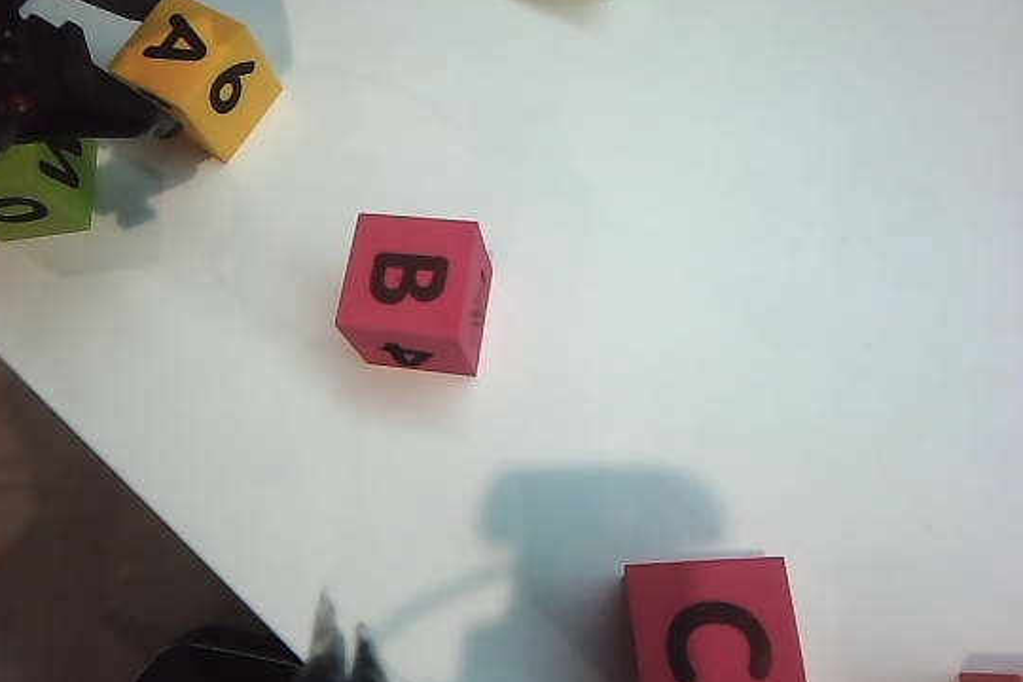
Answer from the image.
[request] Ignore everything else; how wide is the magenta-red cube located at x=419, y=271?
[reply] 2.4 in, roughly.
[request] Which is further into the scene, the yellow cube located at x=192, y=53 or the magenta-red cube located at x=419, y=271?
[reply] I'd go with the yellow cube.
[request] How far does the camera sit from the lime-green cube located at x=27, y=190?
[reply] Close to 15.9 in.
